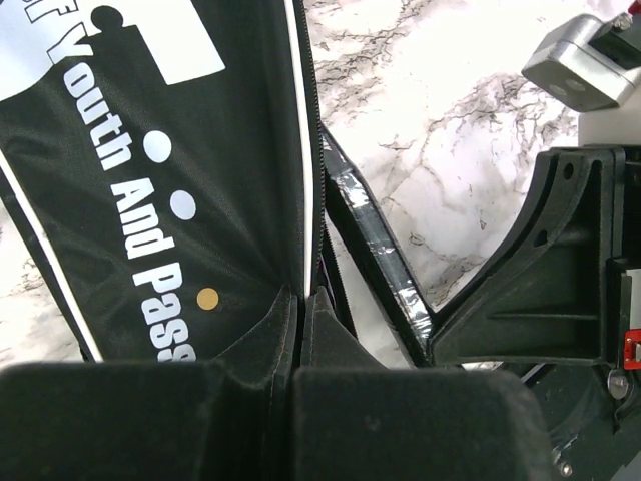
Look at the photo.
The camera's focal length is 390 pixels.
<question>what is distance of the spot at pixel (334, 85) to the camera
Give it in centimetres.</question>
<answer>27.2cm</answer>
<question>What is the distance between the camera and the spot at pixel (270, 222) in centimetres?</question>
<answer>15.3cm</answer>
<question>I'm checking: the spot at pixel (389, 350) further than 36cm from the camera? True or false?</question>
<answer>False</answer>
